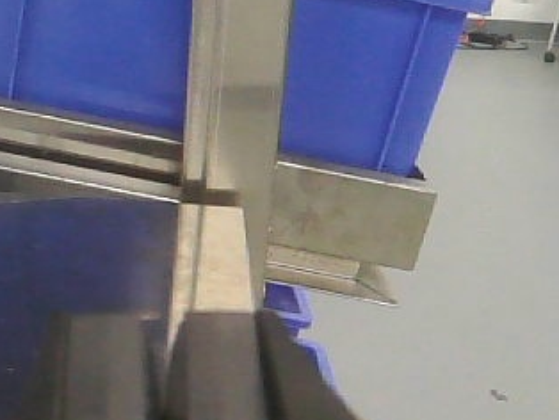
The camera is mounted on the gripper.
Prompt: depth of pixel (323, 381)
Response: 102 millimetres, roughly.

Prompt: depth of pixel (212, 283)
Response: 509 millimetres, roughly.

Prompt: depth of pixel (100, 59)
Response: 646 millimetres, roughly.

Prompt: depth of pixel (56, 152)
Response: 642 millimetres, roughly.

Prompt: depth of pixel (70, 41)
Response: 640 millimetres, roughly.

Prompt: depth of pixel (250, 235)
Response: 632 millimetres, roughly.

